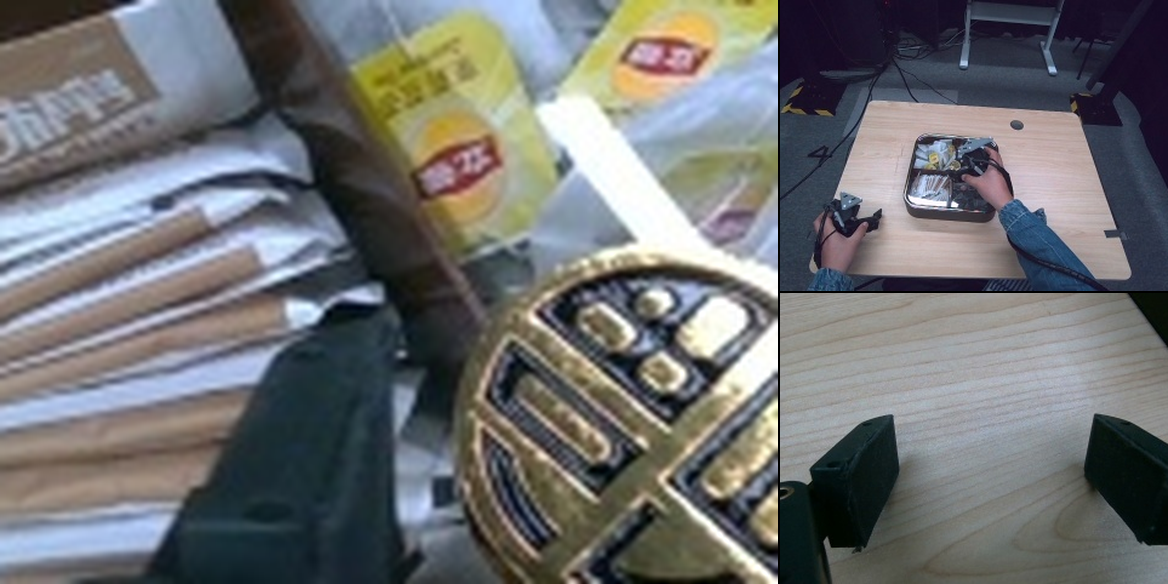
Verify: the point at (629, 207) has smaller depth from the camera than the point at (99, 180). Answer: yep
camera to the point at (186, 29) longer than camera to the point at (56, 472)? Answer: yep
How far back from the lens is the point at (68, 419)? Answer in a sentence. Answer: The scene depth at the point at (68, 419) is 13.9 cm.
